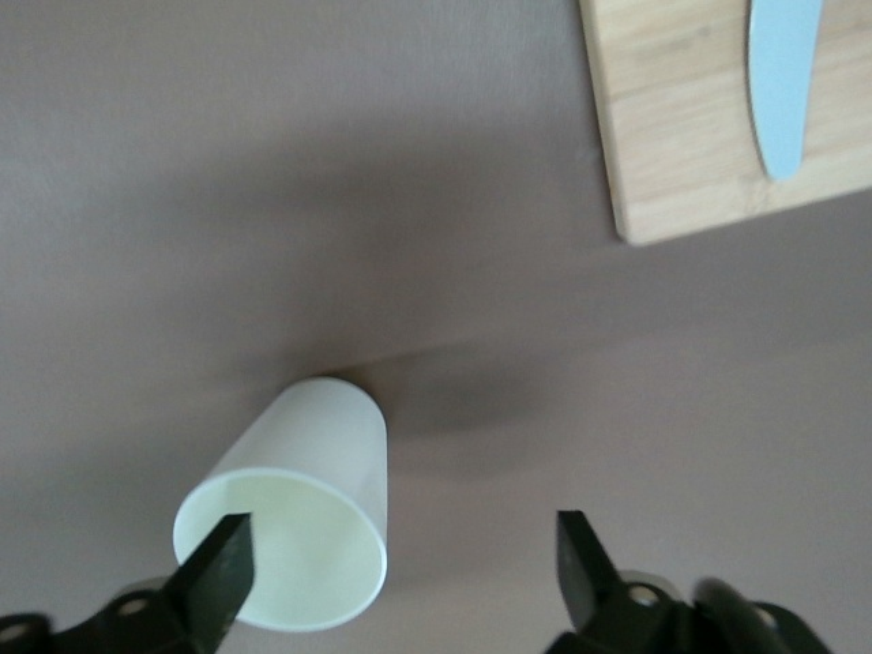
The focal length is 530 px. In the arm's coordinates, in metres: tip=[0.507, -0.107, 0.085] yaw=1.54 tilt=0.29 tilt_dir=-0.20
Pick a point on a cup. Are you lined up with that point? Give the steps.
Cup: at (307, 469)
Where the gripper would land: (423, 382)
Offset right in the picture ≈ -0.034 m
Offset up in the picture ≈ 0.007 m (measured parallel to the ground, though from here the point appears below the landing spot)
Picture right, in the arm's axes = (cos(yaw), sin(yaw)) = (cos(1.54), sin(1.54)) = (0.031, 1.000)
Picture up, in the arm's axes = (-sin(yaw), cos(yaw)) = (-1.000, 0.031)
Move = offset right × picture right + offset up × picture up = -0.034 × (0.031, 1.000) + 0.007 × (-1.000, 0.031) = (-0.008, -0.034) m
Target = tip + move = (0.507, -0.107) + (-0.008, -0.034) = (0.499, -0.141) m
Distance to move = √((-0.008)² + (-0.034)²) = 0.035 m
Lined up (within 0.02 m)? 0.035 ≥ 0.02, so no
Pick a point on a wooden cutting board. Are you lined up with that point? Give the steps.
Wooden cutting board: at (668, 57)
Where the gripper would land: (423, 382)
Offset right in the picture ≈ 0.089 m
Offset up in the picture ≈ 0.135 m
Picture right, in the arm's axes = (cos(yaw), sin(yaw)) = (cos(1.54), sin(1.54)) = (0.031, 1.000)
Picture up, in the arm's axes = (-sin(yaw), cos(yaw)) = (-1.000, 0.031)
Move = offset right × picture right + offset up × picture up = 0.089 × (0.031, 1.000) + 0.135 × (-1.000, 0.031) = (-0.132, 0.093) m
Target = tip + move = (0.507, -0.107) + (-0.132, 0.093) = (0.375, -0.014) m
Distance to move = √((-0.132)² + 0.093²) = 0.161 m
Lined up (within 0.02 m)? 0.161 ≥ 0.02, so no
